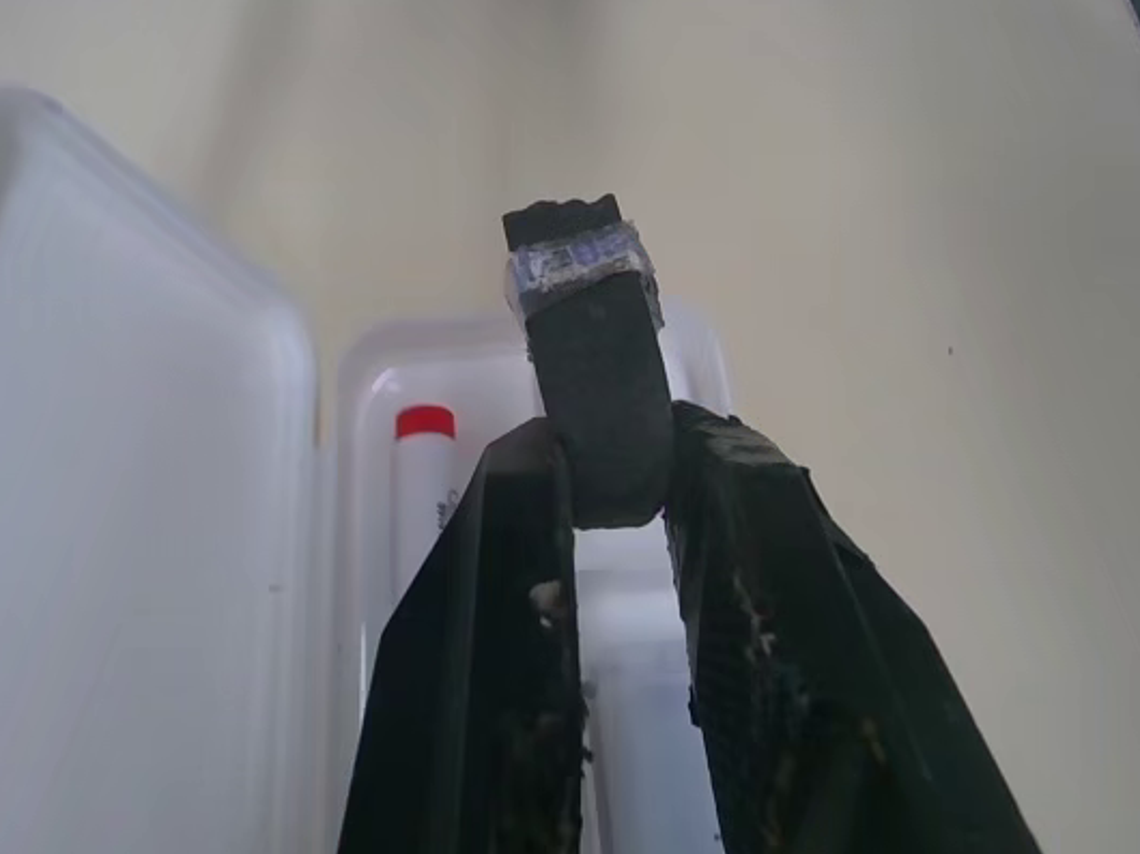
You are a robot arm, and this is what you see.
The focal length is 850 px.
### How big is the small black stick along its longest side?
approximately 3.5 cm

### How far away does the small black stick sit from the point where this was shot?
approximately 8.9 cm

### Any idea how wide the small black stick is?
approximately 1.3 cm

